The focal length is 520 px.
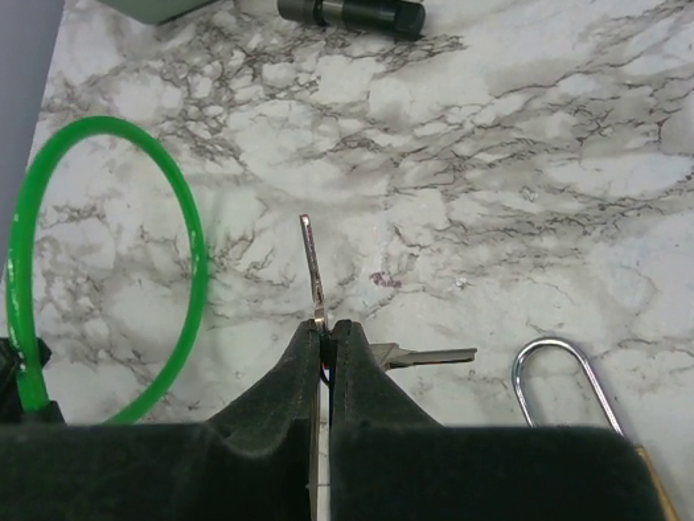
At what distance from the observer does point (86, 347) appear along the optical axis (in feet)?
1.723

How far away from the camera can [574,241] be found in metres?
0.299

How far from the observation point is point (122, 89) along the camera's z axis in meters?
0.562

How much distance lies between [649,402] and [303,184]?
0.276 m

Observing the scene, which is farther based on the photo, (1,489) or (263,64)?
(263,64)

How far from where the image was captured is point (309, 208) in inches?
15.88

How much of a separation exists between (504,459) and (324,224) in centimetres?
36.5

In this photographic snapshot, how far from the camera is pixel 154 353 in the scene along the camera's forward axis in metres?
0.470

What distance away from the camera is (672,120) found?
0.282 metres

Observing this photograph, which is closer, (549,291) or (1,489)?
(1,489)

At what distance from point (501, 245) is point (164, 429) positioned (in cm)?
30.7

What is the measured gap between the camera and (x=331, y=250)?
387mm

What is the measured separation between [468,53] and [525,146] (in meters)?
0.081

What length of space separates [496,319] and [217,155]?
28.8 cm

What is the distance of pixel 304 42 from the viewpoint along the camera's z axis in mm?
434

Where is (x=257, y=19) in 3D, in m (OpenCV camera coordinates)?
(-0.081, -0.217, 0.468)

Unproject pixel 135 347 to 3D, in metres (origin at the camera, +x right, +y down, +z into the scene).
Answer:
(-0.198, 0.081, 0.486)

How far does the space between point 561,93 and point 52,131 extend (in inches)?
22.73

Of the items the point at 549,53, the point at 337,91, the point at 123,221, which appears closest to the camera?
the point at 549,53

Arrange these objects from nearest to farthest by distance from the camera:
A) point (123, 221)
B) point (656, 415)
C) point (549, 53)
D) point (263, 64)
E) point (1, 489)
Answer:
1. point (1, 489)
2. point (656, 415)
3. point (549, 53)
4. point (263, 64)
5. point (123, 221)

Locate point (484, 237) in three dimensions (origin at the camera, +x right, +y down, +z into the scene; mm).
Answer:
(87, -15, 327)

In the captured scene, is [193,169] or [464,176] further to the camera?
[193,169]

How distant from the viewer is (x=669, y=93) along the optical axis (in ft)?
0.934
